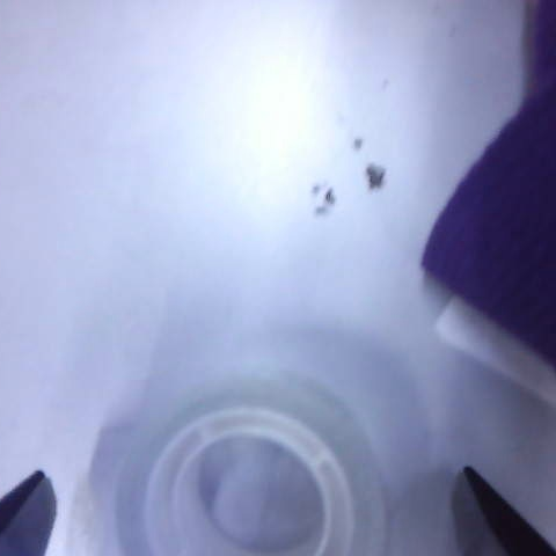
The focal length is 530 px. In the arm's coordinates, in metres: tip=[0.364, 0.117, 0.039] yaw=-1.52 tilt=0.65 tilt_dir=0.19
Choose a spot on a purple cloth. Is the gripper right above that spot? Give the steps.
Purple cloth: pixel (550, 236)
Spot straight below the gripper: (267, 463)
Offset right in the image ≈ 0.041 m
Offset up in the image ≈ 0.040 m
Image right, in the arm's axes = (cos(yaw), sin(yaw)) = (cos(-1.52), sin(-1.52)) = (0.051, -0.999)
Image up, in the arm's axes = (-sin(yaw), cos(yaw)) = (0.999, 0.051)
Move = offset right × image right + offset up × image up = 0.041 × (0.051, -0.999) + 0.040 × (0.999, 0.051) = (0.042, -0.039) m
Goal = tip + move = (0.364, 0.117) + (0.042, -0.039) = (0.406, 0.078) m
Length of the move = √(0.042² + (-0.039)²) = 0.057 m
Lined up (within 0.02 m)? 0.057 ≥ 0.02, so no
